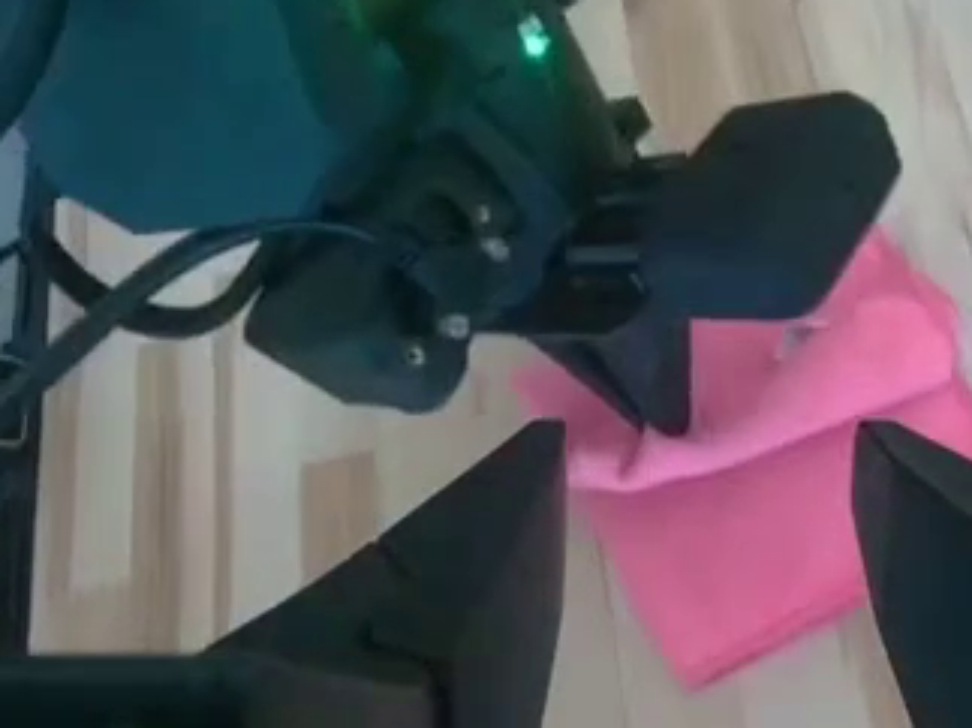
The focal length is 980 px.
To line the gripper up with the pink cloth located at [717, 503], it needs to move 2.7 cm to the right.
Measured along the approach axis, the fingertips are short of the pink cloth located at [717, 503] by 22.5 cm.
